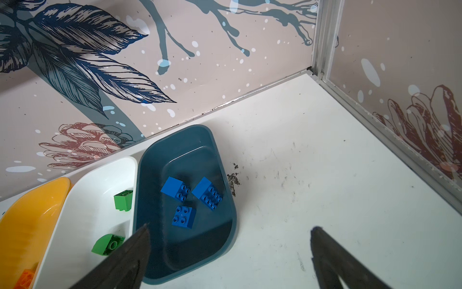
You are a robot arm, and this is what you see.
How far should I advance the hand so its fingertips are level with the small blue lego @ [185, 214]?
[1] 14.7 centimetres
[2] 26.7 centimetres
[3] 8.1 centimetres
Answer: 1
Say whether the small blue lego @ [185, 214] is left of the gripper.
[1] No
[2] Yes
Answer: 2
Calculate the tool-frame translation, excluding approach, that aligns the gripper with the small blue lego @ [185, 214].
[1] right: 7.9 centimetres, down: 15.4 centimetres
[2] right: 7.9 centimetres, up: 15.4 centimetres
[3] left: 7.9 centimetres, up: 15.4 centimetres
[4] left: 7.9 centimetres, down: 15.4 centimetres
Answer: 4
